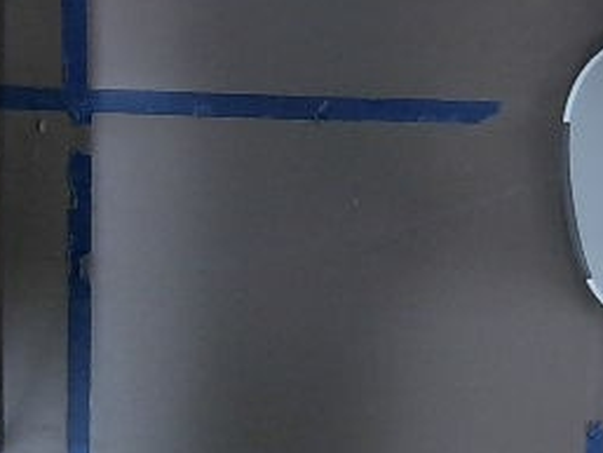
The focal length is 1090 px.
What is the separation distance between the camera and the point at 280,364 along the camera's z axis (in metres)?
0.490

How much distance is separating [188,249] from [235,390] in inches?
2.65

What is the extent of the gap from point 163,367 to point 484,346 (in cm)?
14.7

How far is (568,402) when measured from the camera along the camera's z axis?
0.505 meters

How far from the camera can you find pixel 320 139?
484mm

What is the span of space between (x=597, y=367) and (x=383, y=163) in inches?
5.52

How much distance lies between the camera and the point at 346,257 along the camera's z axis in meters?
0.489

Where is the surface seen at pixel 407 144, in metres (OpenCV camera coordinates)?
(0.047, -0.036, 0.488)

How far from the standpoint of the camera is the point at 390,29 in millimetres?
483

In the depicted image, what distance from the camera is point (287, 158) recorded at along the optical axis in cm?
48.3

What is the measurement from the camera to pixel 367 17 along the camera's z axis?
0.481 meters

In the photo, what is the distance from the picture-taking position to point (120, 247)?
47.9 cm

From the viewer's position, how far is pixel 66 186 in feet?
1.554

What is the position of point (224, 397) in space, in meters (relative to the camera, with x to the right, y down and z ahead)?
(-0.035, 0.078, 0.489)

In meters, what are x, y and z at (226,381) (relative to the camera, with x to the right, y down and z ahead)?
(-0.034, 0.070, 0.489)

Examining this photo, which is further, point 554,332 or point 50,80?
point 554,332

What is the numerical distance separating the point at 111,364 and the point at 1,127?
0.369 feet

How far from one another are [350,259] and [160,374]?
0.099 meters

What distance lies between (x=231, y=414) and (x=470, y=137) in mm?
165
